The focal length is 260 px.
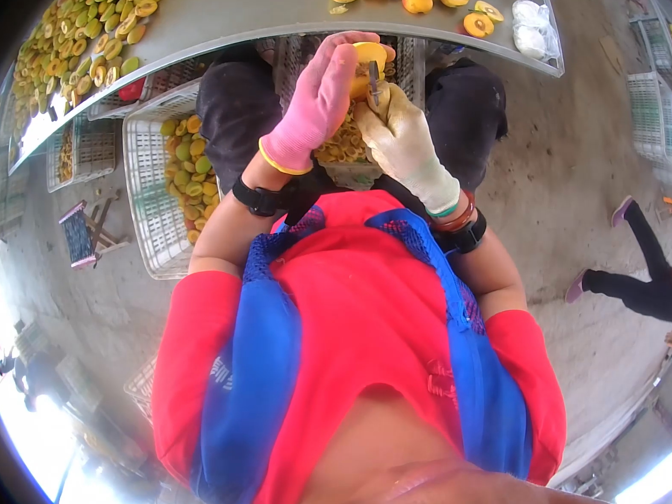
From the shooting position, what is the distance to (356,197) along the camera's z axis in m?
0.420

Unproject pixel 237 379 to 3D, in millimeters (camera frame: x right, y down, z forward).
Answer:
(-70, 87, 156)

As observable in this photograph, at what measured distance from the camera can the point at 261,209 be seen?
11.66 inches

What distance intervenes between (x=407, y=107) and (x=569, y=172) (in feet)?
3.615

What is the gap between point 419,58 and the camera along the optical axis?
47.0 cm

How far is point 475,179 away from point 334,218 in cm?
25.7

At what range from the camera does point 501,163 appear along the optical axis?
2.588 feet

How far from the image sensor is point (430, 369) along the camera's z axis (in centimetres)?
19.3

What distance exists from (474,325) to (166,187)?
0.956m

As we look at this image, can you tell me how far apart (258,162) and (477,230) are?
0.872 feet

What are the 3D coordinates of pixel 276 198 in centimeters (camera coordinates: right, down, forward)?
(-7.1, -6.2, 29.6)

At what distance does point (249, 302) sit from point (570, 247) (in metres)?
1.341

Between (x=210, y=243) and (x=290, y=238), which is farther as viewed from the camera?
(x=290, y=238)

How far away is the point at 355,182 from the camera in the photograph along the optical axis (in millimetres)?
831

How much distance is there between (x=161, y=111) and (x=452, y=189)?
87.8cm

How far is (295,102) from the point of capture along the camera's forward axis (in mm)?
222

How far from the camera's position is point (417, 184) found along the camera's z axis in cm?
25.6

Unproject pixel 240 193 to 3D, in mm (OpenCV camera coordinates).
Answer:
(-112, -68, 286)

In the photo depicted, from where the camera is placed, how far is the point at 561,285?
92.5cm
